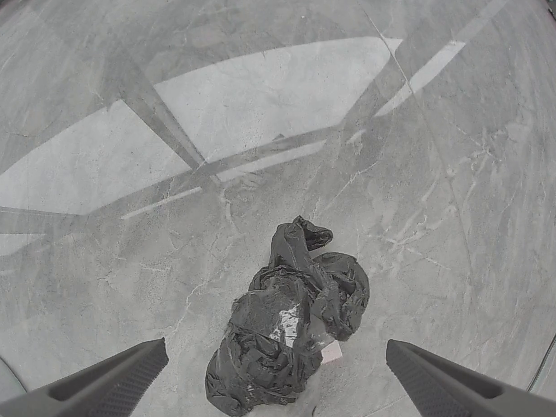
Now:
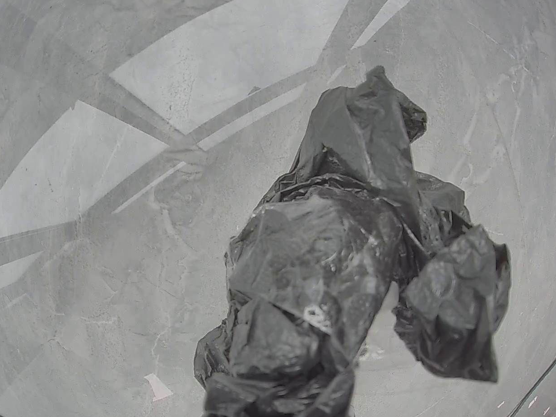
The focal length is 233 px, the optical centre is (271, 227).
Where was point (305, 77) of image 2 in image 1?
[325, 146]
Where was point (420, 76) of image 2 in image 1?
[397, 154]
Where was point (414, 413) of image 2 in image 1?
[372, 410]
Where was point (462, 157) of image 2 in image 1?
[419, 209]
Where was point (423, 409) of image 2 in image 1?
[380, 408]
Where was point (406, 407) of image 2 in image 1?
[365, 399]
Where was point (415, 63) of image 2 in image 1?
[396, 146]
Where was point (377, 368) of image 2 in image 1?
[344, 350]
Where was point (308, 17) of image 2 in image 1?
[334, 109]
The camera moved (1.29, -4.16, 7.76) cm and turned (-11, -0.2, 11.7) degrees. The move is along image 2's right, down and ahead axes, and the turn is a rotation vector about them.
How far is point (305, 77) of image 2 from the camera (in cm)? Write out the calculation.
Same point in image 1: (325, 146)
Lens distortion: too large to triangulate
Depth by eye: about 11.4 cm
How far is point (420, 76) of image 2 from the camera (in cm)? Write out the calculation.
Same point in image 1: (397, 154)
Lens distortion: too large to triangulate
Depth by eye: about 11.7 cm
